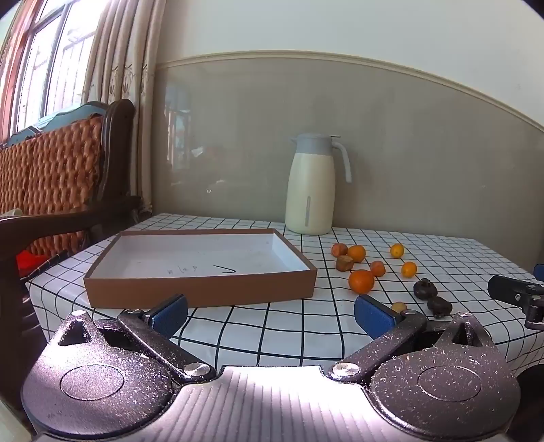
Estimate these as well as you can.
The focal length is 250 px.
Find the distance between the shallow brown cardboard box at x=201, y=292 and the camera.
Somewhere near 319 mm.

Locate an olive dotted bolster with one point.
I don't see an olive dotted bolster.

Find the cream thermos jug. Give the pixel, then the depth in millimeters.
x=310, y=185, 642 mm

